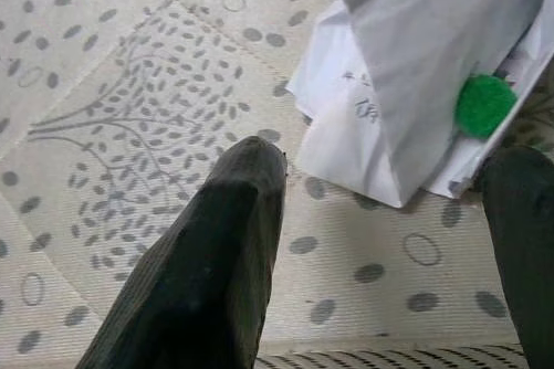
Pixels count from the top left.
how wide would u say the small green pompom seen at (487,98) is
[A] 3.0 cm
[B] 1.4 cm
B
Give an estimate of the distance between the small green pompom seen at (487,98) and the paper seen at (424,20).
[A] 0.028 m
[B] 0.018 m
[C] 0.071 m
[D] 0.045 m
A
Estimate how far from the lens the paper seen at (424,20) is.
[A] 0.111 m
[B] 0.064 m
A
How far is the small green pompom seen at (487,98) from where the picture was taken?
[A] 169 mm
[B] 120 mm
B
